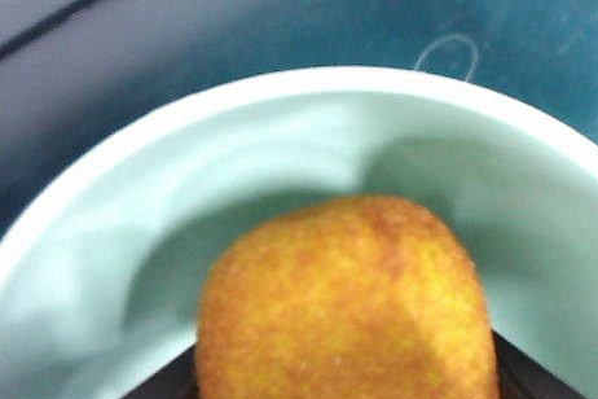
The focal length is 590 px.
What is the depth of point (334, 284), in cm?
9.2
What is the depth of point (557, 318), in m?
0.11
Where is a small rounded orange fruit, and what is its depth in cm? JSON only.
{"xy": [348, 356], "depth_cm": 9.0}
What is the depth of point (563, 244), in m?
0.10
